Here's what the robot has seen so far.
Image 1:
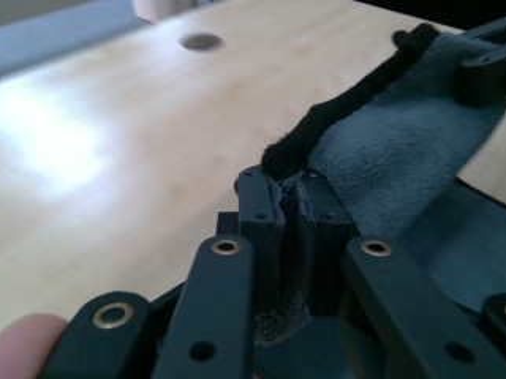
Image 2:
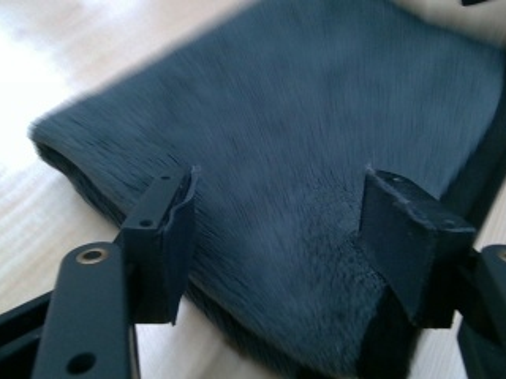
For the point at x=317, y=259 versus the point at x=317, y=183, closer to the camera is the point at x=317, y=259.
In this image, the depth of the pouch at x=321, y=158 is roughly 5.6 inches.
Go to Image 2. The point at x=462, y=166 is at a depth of 6.1 inches.
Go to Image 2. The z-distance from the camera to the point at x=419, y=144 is 6.3 inches.
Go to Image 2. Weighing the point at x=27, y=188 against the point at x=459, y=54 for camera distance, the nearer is the point at x=27, y=188.
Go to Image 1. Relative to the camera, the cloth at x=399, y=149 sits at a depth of 5.8 inches.
